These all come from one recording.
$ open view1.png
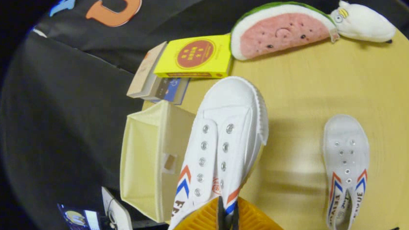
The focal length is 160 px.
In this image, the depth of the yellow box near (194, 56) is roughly forty-seven centimetres.
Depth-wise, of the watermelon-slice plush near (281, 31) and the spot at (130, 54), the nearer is the watermelon-slice plush near (281, 31).
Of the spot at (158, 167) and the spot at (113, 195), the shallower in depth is the spot at (158, 167).
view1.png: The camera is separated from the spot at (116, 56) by eighty centimetres.
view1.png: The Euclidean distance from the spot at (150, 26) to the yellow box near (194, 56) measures thirty-eight centimetres.
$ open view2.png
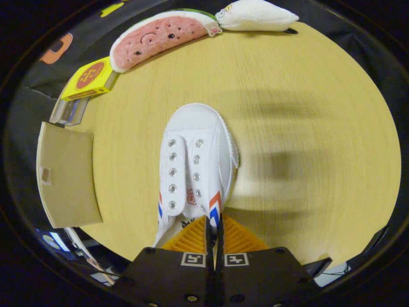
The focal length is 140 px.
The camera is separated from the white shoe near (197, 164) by fifteen centimetres.
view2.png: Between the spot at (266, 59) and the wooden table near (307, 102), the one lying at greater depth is the spot at (266, 59).
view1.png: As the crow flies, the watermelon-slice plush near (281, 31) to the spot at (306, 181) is thirty-seven centimetres.
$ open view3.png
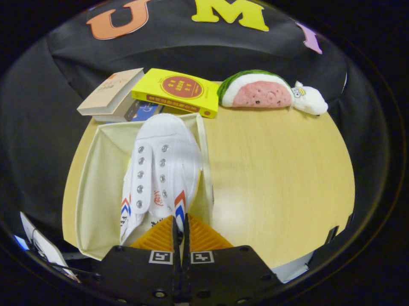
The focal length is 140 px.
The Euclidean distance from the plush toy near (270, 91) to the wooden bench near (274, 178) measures thirty-one centimetres.
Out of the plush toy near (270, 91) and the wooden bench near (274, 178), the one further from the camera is the plush toy.
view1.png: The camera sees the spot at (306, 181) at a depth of twenty-two centimetres.
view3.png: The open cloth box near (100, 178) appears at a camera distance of nineteen centimetres.
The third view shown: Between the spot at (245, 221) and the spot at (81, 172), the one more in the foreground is the spot at (245, 221).
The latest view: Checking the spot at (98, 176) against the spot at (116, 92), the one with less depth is the spot at (98, 176).
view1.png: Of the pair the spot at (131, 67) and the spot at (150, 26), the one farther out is the spot at (131, 67).
